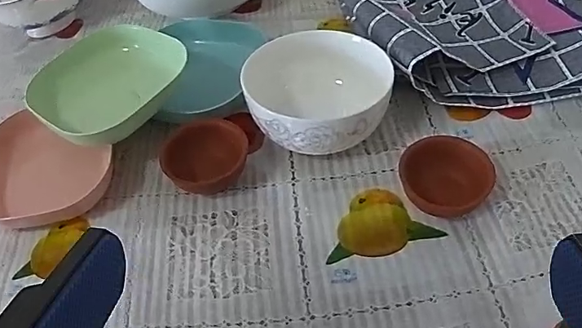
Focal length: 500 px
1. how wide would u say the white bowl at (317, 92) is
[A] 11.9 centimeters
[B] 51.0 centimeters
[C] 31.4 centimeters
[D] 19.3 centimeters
[A]
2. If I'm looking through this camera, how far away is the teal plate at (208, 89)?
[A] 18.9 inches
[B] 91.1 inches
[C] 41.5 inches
[A]
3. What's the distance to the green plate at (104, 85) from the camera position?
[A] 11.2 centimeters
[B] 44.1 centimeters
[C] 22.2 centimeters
[B]
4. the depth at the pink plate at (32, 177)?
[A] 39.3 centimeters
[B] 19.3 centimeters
[A]
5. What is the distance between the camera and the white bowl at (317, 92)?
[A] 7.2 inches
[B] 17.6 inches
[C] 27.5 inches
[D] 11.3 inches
[B]
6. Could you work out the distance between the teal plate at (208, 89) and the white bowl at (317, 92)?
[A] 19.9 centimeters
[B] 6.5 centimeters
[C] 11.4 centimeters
[C]
